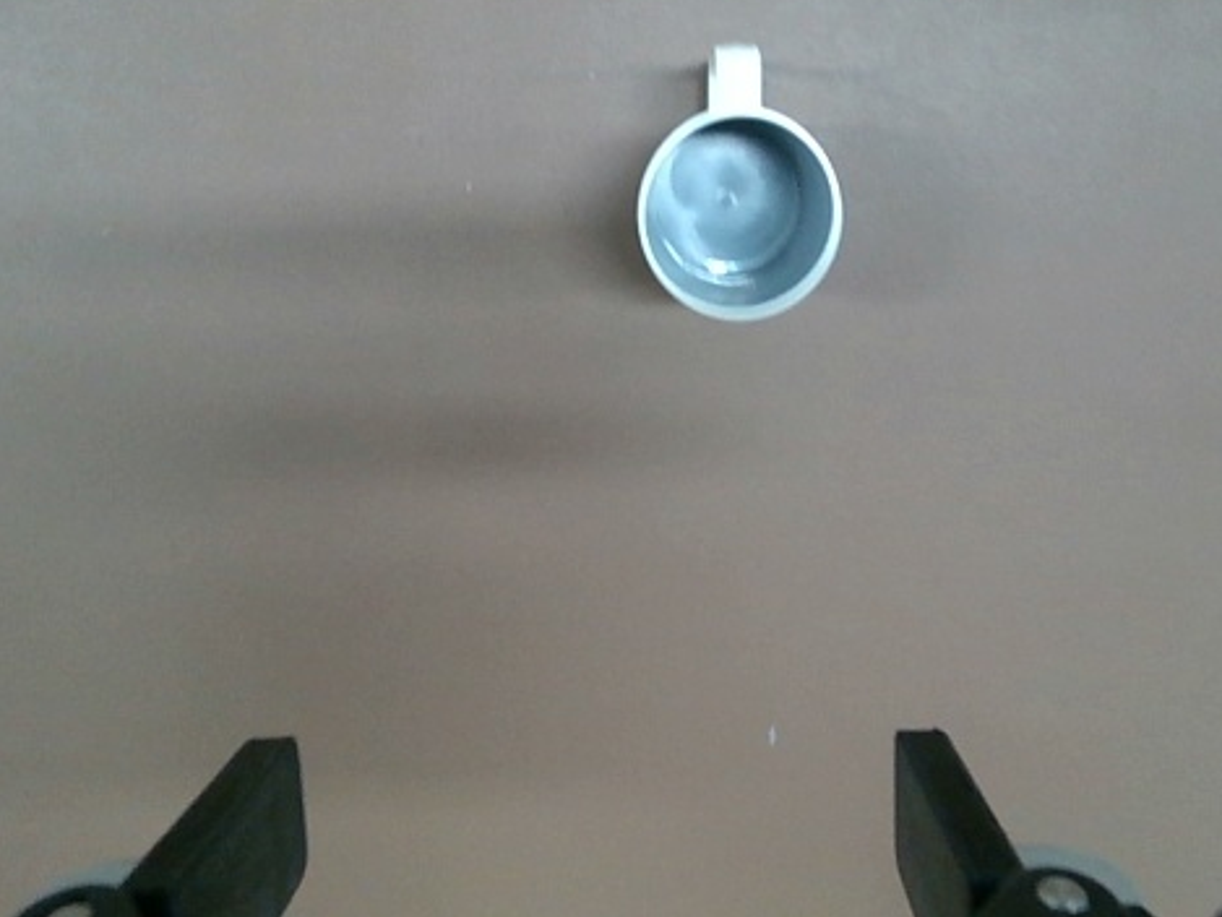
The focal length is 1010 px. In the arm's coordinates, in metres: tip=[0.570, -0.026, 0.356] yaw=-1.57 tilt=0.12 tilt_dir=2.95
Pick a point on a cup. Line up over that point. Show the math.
Cup: pixel (741, 194)
Going straight down, the gripper lands at: (655, 336)
Error right in the image ≈ 0.043 m
Error up in the image ≈ 0.072 m
Image right, in the arm's axes = (cos(yaw), sin(yaw)) = (cos(-1.57), sin(-1.57)) = (0.001, -1.000)
Image up, in the arm's axes = (-sin(yaw), cos(yaw)) = (1.000, 0.001)
Move = error right × image right + error up × image up = 0.043 × (0.001, -1.000) + 0.072 × (1.000, 0.001) = (0.072, -0.043) m
Goal = tip + move = (0.570, -0.026) + (0.072, -0.043) = (0.642, -0.069) m
Length of the move = √(0.072² + (-0.043)²) = 0.084 m
Lined up already (within 0.02 m)? 0.084 ≥ 0.02, so no
